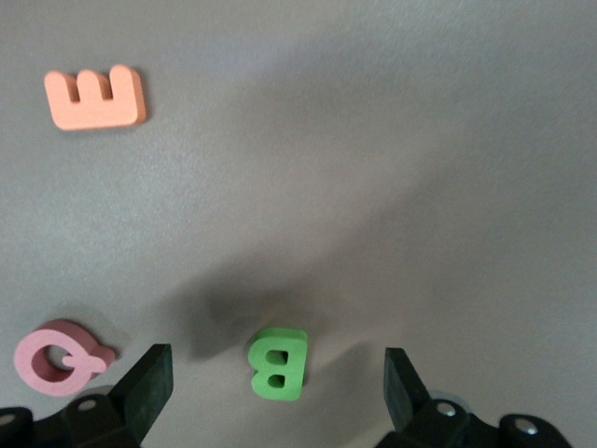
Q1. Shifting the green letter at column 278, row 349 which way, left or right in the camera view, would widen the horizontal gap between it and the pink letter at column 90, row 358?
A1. right

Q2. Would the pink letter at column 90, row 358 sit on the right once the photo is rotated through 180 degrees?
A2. yes

